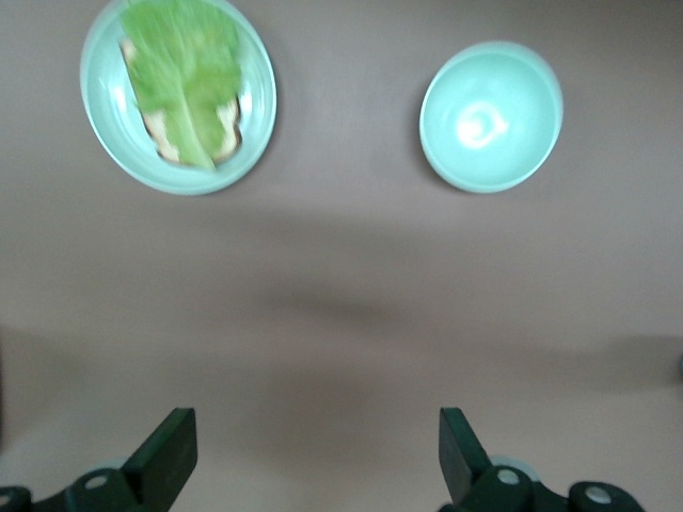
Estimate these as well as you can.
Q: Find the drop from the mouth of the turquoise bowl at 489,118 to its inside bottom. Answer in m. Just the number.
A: 0.044
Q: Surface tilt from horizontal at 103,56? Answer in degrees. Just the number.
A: 18
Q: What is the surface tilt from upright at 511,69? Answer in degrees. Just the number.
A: 35
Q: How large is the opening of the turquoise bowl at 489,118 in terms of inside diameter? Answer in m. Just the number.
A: 0.130
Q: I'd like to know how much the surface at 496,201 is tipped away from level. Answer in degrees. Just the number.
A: 0
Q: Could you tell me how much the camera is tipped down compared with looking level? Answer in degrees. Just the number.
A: 77
